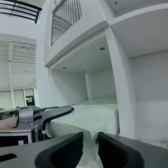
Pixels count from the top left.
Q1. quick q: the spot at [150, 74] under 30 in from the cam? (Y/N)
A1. Y

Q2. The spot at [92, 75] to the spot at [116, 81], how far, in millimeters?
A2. Roughly 307 mm.

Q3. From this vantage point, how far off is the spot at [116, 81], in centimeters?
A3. Estimated at 14 cm.

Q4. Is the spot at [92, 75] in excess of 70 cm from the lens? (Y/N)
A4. N

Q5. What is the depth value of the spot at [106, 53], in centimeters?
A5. Around 24 cm.

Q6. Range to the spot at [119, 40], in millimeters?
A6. Approximately 187 mm.

